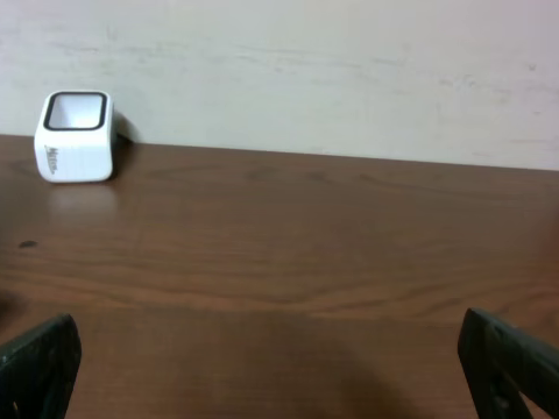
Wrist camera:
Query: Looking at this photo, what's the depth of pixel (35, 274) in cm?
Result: roughly 32.9 cm
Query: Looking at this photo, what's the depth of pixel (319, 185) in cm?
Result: roughly 52.6 cm
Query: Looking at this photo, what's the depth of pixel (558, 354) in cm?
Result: roughly 7.0 cm
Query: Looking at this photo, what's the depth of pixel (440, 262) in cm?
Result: roughly 40.4 cm
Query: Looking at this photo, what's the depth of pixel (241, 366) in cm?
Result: roughly 27.4 cm
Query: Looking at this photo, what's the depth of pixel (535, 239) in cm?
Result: roughly 46.2 cm
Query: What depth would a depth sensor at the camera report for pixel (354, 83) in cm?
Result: roughly 55.3 cm
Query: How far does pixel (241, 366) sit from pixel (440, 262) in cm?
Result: roughly 24.4 cm
